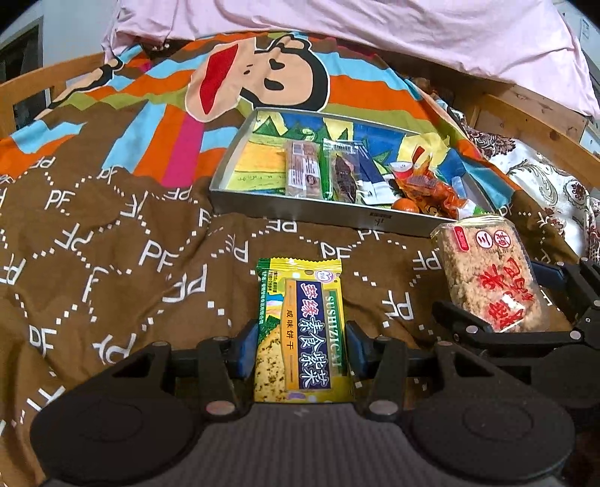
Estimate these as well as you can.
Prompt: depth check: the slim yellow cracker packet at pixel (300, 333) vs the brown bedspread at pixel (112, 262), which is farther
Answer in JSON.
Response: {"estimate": "brown bedspread"}

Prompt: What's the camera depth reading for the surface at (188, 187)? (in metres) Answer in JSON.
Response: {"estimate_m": 0.293}

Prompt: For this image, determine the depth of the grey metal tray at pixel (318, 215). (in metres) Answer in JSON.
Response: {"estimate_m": 0.290}

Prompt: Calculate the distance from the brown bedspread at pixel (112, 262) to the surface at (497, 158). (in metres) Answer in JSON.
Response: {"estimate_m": 0.659}

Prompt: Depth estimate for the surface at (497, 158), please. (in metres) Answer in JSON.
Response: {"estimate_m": 0.450}

